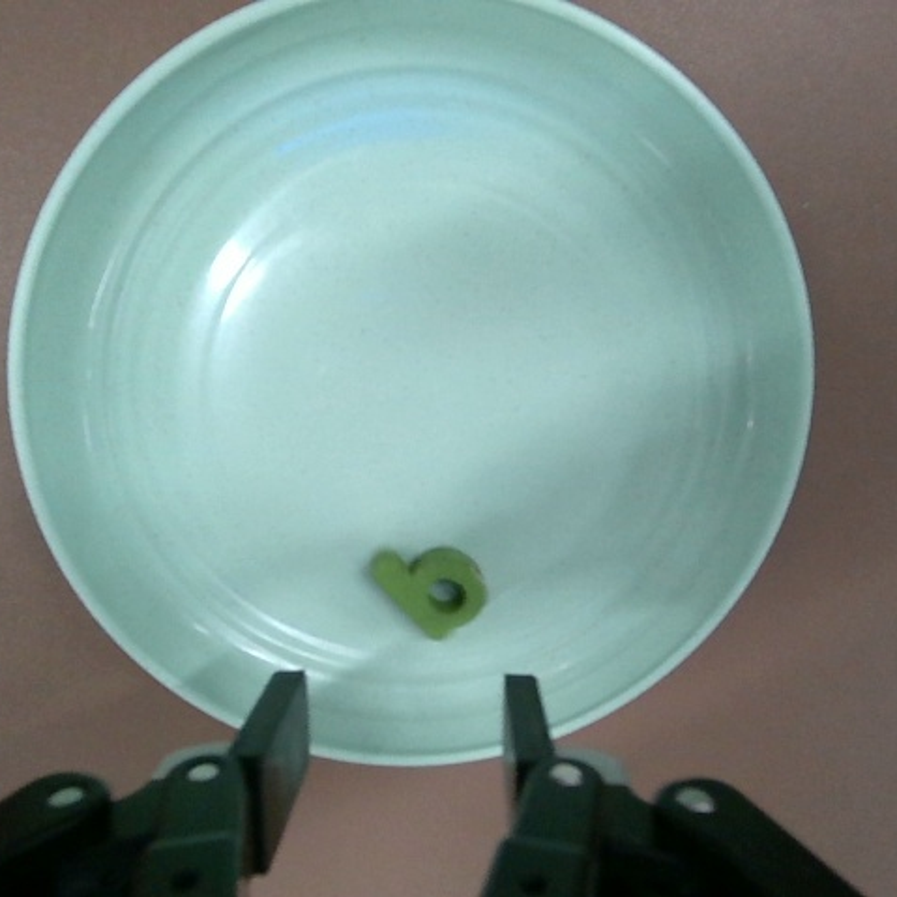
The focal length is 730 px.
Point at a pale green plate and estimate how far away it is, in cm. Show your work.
Position in the image: (407, 276)
Edges: (10, 382), (811, 382)
Apparent span = 811 - 10 = 801 px
True span ≈ 19.6 cm
Distance from the camera = focal length * true span / apparent span = 730 * 19.6 / 801 = 17.9 cm
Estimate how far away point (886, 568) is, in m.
0.230
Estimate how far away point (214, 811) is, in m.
0.107
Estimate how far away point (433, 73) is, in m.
0.170
